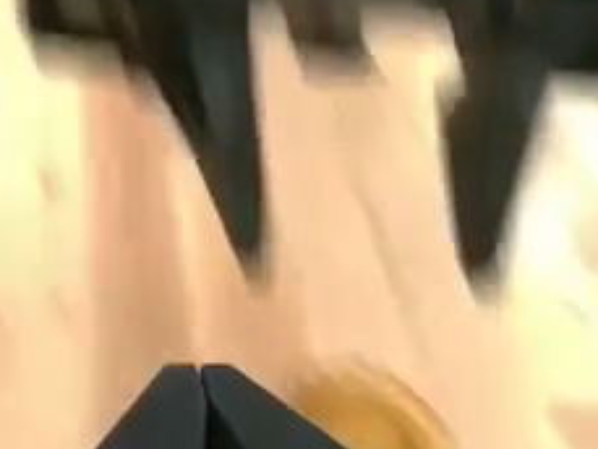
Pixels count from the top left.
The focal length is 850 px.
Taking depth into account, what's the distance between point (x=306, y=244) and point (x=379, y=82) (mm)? Around 168 millimetres, point to point.
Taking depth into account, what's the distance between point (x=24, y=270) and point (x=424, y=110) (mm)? Around 264 millimetres, point to point.
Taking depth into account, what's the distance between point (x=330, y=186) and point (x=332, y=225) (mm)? Around 31 millimetres, point to point.
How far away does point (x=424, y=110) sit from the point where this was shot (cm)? 51.5 centimetres from the camera.
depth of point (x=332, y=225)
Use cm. Looks like 41.5 centimetres.
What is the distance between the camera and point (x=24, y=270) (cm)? Maybe 34.8 centimetres.
